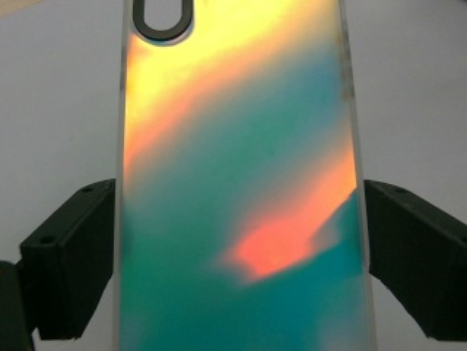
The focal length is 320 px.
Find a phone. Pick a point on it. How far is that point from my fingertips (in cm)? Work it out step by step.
Where the fingertips would meet: at (240, 196), depth ≈ 11.4 cm
Phone: at (241, 277), depth ≈ 7.9 cm
Forward = object depth − fingertip depth = 7.9 − 11.4 = -3.5 cm
Right of the fingertips ≈ -0.2 cm
Down from the fingertips ≈ 1.8 cm
Distance = √(forward² + right² + down²) = √((-3.5)² + (-0.2)² + 1.8²) = 3.9 cm
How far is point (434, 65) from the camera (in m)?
0.246
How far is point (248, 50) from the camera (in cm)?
8.9
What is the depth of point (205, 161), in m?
0.083
